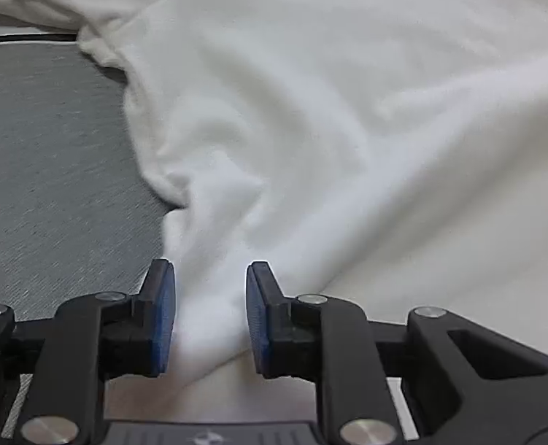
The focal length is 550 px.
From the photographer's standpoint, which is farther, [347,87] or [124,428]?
[347,87]

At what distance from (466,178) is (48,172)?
196 mm

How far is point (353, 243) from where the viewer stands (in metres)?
0.234

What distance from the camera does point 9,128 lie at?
0.234 meters

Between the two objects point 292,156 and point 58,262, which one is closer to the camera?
point 58,262

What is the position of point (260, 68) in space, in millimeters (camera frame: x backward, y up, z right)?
(-261, 76, -6)

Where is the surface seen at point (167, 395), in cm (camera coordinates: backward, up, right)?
(-19.5, -6.6, -3.8)

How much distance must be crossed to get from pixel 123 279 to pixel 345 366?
0.509ft

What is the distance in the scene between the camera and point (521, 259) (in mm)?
247

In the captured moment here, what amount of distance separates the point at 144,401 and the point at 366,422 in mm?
144

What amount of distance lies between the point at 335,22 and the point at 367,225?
0.386 ft

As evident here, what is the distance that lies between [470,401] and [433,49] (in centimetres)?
24.6

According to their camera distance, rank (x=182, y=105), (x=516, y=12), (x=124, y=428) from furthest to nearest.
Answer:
(x=516, y=12) > (x=182, y=105) > (x=124, y=428)

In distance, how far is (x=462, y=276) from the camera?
24.1 cm

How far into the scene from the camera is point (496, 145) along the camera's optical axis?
26.0 cm

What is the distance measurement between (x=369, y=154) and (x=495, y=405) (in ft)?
0.621

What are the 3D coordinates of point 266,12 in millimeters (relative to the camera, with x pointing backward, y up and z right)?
(-277, 112, -3)

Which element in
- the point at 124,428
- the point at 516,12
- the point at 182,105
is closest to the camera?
the point at 124,428

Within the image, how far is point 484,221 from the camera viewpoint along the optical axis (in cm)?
25.0

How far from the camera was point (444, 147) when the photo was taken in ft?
0.824

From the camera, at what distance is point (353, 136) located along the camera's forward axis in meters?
0.252

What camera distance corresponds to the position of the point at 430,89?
267 mm

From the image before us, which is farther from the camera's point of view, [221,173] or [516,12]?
[516,12]
